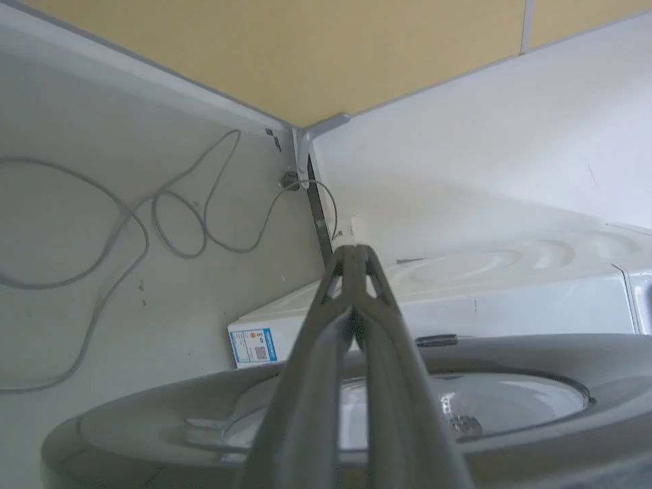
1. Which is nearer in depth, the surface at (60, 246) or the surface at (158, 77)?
the surface at (60, 246)
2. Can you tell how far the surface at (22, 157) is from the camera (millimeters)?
509 millimetres
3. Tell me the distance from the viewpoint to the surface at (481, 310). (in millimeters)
506 millimetres
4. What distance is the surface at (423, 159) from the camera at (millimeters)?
1044 millimetres
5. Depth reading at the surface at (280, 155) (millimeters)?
1065 millimetres
